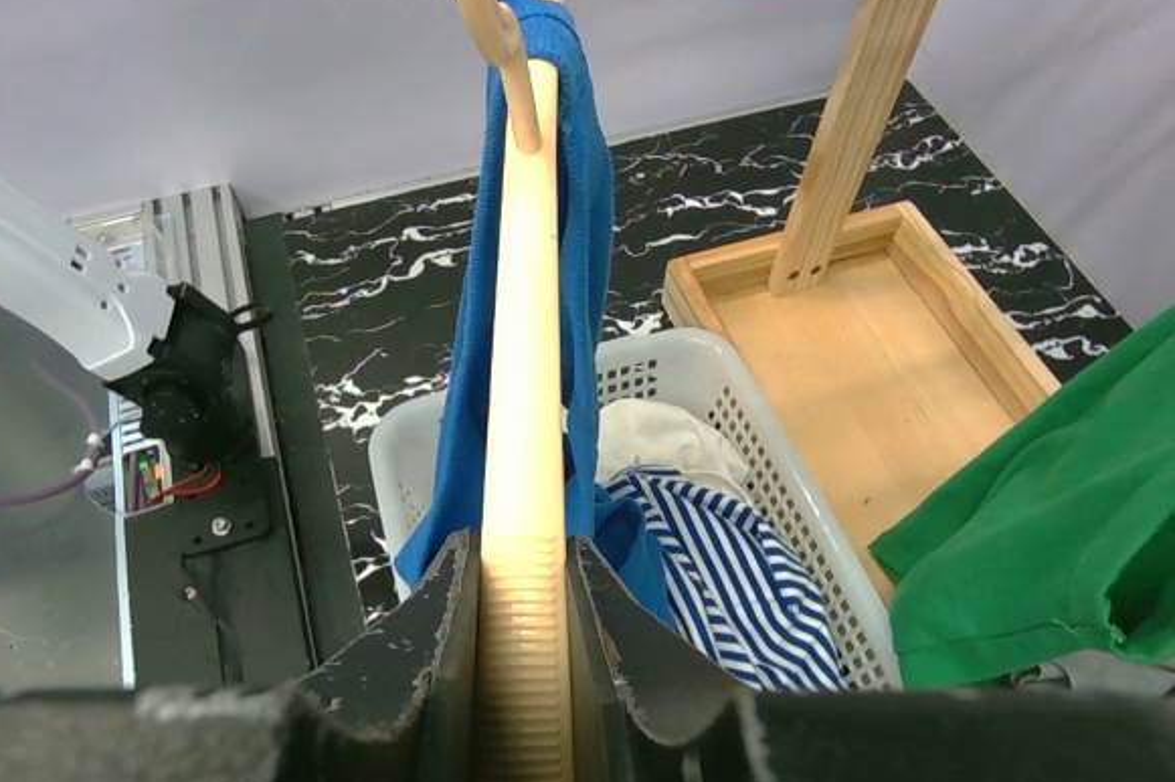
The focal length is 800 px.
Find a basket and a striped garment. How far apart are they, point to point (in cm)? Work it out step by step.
Basket: pixel (686, 368), depth ~ 57.7 cm
Striped garment: pixel (745, 601), depth ~ 45.1 cm
Offset in the image plane ~ 14.5 cm
Depth offset = 57.7 - 45.1 = 12.6 cm
Straight-line distance = sqrt(offset in the image plane**2 + depth offset**2) = sqrt(14.5**2 + 12.6**2) = 19.2 cm
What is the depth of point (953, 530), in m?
0.517
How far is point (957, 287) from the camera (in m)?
0.666
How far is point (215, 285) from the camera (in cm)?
73.7
